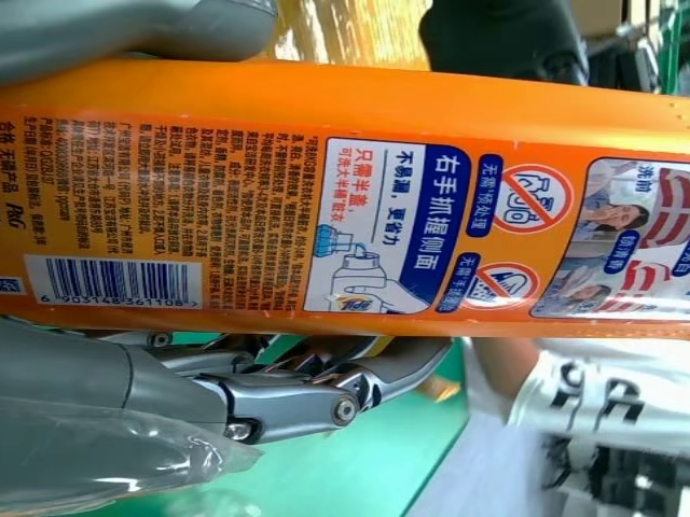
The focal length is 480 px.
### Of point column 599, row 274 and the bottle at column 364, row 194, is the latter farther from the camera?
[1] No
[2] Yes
1

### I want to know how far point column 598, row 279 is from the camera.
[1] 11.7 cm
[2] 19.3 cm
1

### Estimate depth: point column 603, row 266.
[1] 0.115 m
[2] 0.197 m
1

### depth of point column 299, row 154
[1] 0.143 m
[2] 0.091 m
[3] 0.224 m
2

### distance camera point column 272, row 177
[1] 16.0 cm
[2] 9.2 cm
2

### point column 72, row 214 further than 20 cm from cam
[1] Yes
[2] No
2

